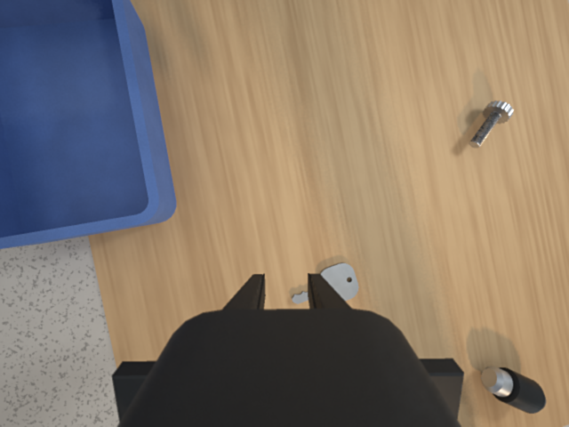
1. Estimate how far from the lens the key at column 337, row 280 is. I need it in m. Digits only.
0.219
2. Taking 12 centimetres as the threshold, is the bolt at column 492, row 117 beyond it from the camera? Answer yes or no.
Yes.
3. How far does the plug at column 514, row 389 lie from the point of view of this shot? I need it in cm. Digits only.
21.8
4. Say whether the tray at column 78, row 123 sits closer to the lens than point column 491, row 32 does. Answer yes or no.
Yes.
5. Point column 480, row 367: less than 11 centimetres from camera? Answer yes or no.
No.
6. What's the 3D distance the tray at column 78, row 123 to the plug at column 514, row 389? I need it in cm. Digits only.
36.2
